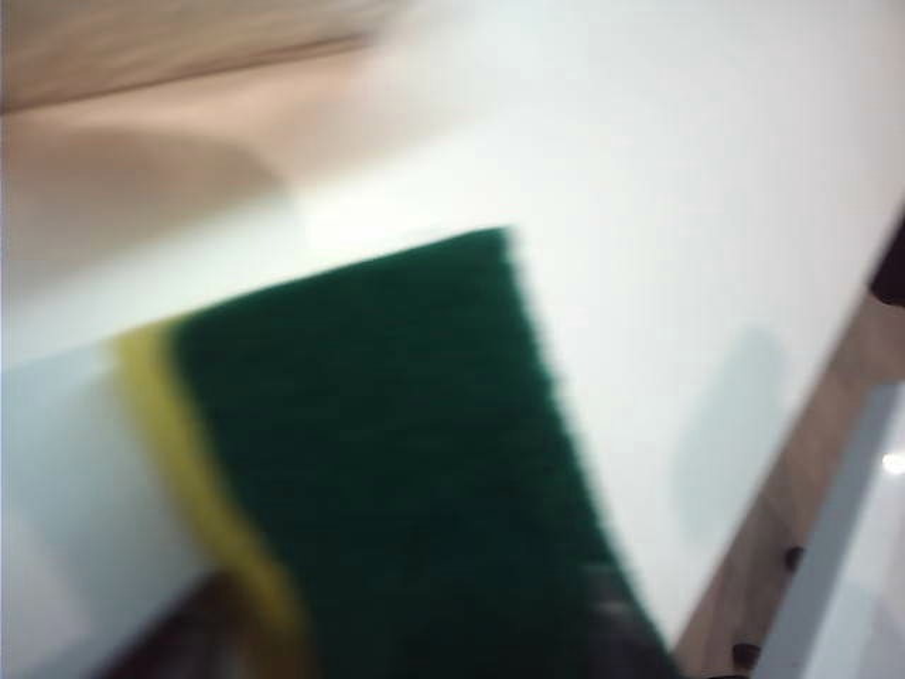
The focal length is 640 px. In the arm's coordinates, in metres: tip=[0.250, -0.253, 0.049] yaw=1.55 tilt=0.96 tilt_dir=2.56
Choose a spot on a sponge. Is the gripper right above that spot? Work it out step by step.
Sponge: at (396, 467)
Where the gripper would land: (401, 598)
Offset right in the picture ≈ -0.005 m
Offset up in the picture ≈ 0.019 m
Picture right, in the arm's axes = (cos(yaw), sin(yaw)) = (cos(1.55), sin(1.55)) = (0.021, 1.000)
Picture up, in the arm's axes = (-sin(yaw), cos(yaw)) = (-1.000, 0.021)
Move = offset right × picture right + offset up × picture up = -0.005 × (0.021, 1.000) + 0.019 × (-1.000, 0.021) = (-0.019, -0.005) m
Goal = tip + move = (0.250, -0.253) + (-0.019, -0.005) = (0.231, -0.258) m
Distance to move = √((-0.019)² + (-0.005)²) = 0.01965 m
Lined up (within 0.02 m)? 0.01965 < 0.02, so yes
